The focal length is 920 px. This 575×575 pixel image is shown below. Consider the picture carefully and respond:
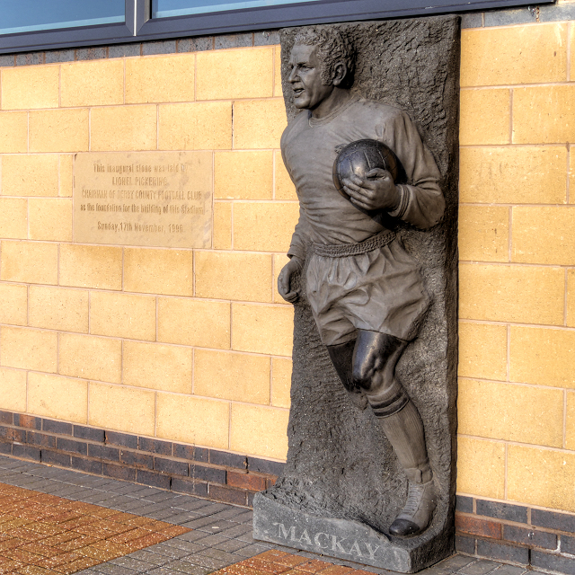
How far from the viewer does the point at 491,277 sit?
4.17 meters

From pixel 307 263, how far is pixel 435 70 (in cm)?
106

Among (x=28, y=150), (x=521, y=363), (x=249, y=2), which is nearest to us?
(x=521, y=363)

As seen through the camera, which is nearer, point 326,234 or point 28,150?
point 326,234

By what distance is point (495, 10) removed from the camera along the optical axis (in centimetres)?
406

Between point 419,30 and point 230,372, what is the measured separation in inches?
81.8

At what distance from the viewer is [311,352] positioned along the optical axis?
4.50 m

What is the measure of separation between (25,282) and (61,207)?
568 mm

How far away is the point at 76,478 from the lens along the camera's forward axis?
18.1 ft

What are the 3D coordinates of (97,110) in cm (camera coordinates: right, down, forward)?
(-112, -105, 543)

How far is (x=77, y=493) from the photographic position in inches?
204

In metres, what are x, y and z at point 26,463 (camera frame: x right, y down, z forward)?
(-1.66, 1.12, 5.85)

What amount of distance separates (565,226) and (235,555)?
6.88ft

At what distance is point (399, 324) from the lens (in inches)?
161

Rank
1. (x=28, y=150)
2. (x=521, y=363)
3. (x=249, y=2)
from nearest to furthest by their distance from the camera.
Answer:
(x=521, y=363)
(x=249, y=2)
(x=28, y=150)

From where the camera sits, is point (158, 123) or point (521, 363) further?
point (158, 123)

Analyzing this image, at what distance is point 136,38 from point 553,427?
310 cm

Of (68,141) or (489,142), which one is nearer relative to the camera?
(489,142)

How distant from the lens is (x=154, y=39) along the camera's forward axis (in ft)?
16.9

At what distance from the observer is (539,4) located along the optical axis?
13.0 feet

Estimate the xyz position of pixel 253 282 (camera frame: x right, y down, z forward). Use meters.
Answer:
(-0.18, -0.03, 4.93)

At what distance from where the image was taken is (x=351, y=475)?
14.5ft

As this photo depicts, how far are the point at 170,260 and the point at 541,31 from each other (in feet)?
7.73
